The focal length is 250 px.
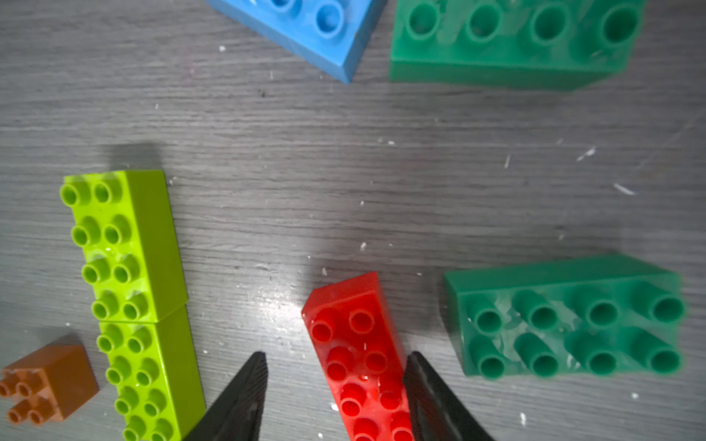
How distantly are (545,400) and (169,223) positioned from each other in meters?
0.187

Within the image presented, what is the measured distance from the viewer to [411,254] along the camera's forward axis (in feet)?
0.347

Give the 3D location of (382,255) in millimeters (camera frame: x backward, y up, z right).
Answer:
(-108, -14, 19)

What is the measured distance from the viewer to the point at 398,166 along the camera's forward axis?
10.0cm

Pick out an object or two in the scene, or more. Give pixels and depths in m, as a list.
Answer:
- red lego brick (355,351): 0.092 m

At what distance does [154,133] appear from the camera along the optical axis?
11.8 centimetres

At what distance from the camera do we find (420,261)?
0.106 m

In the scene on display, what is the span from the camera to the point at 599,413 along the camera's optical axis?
10.4 cm

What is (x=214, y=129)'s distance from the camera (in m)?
0.112

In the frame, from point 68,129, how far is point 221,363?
138 millimetres

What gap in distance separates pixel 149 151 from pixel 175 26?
53 mm

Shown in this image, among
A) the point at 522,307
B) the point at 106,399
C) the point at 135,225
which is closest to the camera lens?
the point at 522,307

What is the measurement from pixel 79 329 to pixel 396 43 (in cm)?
22.4

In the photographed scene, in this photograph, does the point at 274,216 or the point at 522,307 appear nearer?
the point at 522,307

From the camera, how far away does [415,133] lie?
0.097 meters

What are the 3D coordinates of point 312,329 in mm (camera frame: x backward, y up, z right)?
(-92, -37, -10)

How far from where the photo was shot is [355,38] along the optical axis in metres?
0.077

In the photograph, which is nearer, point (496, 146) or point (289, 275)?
point (496, 146)
